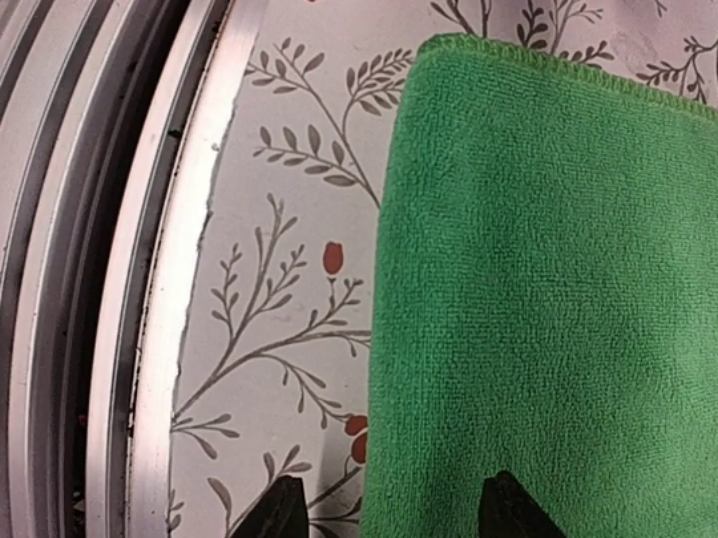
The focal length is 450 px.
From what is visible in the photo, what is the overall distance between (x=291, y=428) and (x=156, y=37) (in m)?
0.136

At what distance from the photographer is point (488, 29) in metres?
0.131

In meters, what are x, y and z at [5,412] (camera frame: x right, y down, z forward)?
(-0.115, 0.046, 0.111)

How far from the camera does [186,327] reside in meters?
0.118

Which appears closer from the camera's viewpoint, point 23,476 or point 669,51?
point 23,476

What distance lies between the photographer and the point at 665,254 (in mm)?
111

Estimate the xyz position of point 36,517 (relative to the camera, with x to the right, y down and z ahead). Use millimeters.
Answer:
(-108, 82, 109)

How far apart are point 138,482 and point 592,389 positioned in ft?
0.448

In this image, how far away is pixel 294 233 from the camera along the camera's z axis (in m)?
0.121

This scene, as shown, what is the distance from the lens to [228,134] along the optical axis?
123mm

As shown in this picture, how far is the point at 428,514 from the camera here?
0.328 feet

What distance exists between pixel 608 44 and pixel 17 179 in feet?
0.689

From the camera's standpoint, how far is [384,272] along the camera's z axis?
0.356 feet

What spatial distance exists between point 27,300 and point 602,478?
17.7 centimetres

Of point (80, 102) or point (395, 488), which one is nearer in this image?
point (395, 488)

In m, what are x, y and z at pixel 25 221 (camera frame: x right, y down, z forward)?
(-0.106, -0.015, 0.117)

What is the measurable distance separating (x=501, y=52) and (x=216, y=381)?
4.61 inches

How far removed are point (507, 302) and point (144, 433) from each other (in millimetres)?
112

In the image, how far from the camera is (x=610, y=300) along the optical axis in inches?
4.29

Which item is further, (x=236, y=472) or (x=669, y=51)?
(x=669, y=51)

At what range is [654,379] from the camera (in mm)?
107
